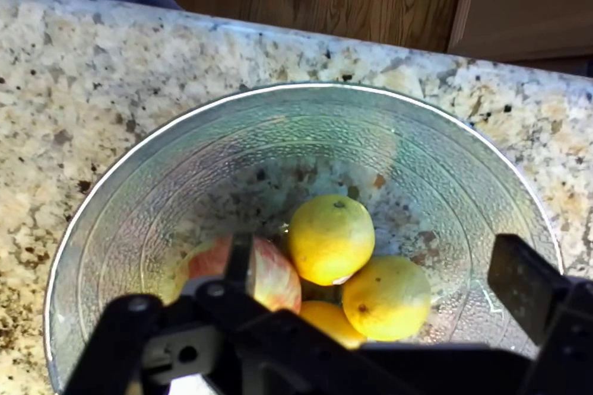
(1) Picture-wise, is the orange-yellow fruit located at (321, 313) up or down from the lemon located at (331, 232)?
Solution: Down
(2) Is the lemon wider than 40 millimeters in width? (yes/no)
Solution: Yes
